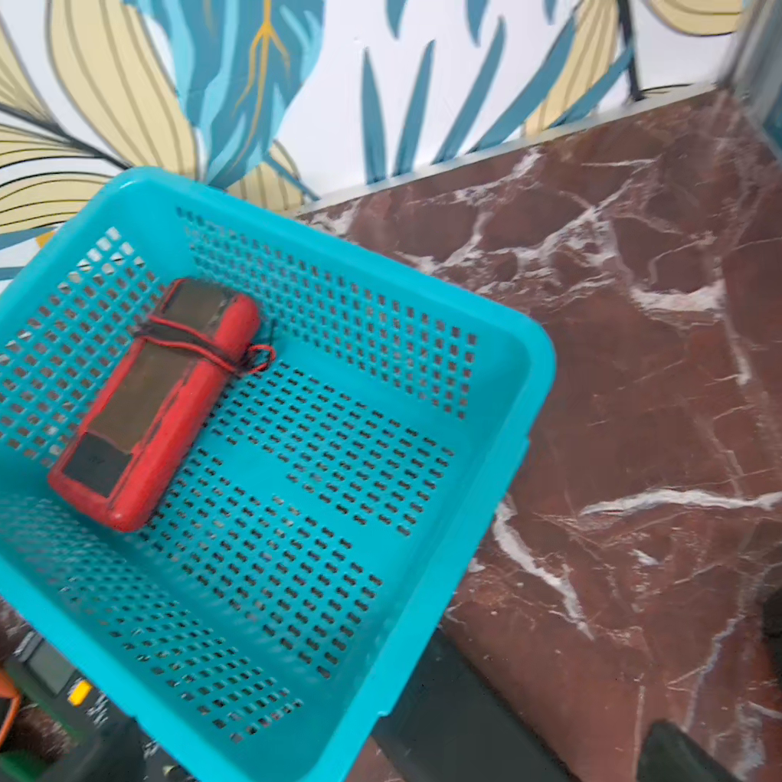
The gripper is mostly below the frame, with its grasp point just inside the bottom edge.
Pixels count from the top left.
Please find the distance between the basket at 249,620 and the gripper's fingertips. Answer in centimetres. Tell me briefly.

The basket at 249,620 lies roughly 27.6 centimetres from the fingertips.

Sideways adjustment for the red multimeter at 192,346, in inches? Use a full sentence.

The side-to-side move that centers the gripper on the red multimeter at 192,346 is 5.6 inches left.

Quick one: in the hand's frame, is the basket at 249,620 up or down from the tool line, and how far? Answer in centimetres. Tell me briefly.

Go 16.3 centimetres down.

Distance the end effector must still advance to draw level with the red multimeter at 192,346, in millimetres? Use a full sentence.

Looking down the gripper's axis, the fingertips are behind the red multimeter at 192,346 by 307 millimetres.

